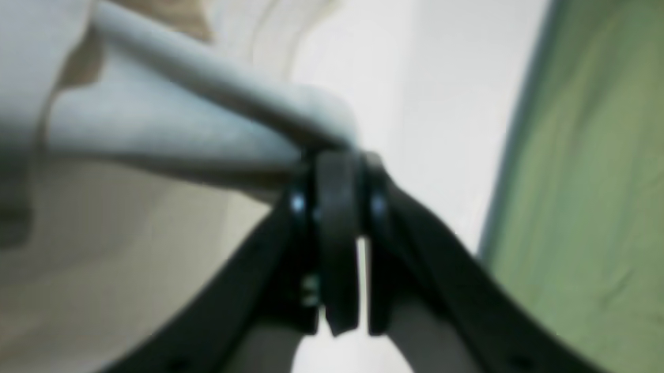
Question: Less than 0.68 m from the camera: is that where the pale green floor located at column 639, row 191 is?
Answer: yes

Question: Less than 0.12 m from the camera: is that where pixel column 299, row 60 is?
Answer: no

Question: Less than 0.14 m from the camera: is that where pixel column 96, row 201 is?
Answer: no

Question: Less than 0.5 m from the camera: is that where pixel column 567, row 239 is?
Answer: yes

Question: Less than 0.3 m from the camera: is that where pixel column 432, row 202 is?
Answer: yes

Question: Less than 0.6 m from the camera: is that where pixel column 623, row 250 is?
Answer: yes

